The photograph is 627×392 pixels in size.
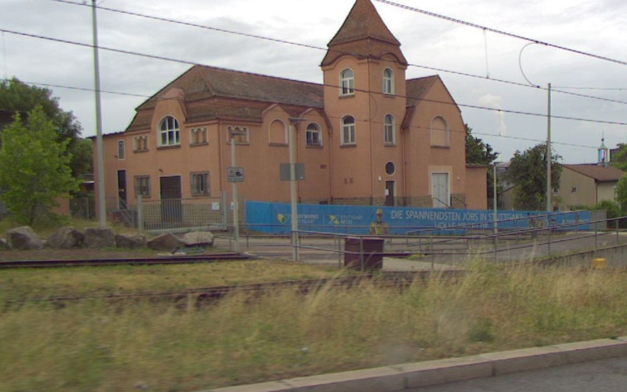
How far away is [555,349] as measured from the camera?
682 cm

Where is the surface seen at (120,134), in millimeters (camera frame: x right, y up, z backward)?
(-15235, 4629, -51931)

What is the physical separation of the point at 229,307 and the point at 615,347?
16.4 ft

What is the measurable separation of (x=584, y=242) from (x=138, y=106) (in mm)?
38406

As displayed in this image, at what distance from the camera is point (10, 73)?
186 ft

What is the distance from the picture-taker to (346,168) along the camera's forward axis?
5158 centimetres

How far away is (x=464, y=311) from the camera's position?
8.44m

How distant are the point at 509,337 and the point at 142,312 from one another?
458 cm

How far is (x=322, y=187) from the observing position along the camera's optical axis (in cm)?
5223

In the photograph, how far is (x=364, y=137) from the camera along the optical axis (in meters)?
50.3

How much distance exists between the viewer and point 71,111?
193 feet

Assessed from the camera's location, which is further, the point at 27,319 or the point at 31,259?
the point at 31,259

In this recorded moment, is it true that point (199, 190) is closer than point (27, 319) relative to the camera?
No

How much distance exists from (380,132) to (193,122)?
48.4ft

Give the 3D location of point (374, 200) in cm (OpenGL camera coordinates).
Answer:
(483, -33, -5038)

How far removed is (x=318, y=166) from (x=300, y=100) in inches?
209

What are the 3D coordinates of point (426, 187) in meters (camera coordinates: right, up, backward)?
(9.74, 0.67, -54.71)

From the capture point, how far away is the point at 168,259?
62.1 feet

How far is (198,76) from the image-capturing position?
156 feet

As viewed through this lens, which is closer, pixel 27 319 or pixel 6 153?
pixel 27 319

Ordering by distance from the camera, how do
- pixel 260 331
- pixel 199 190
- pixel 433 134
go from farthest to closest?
pixel 433 134 > pixel 199 190 > pixel 260 331

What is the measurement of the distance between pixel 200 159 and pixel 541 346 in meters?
39.8

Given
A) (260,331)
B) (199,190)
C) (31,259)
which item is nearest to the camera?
(260,331)
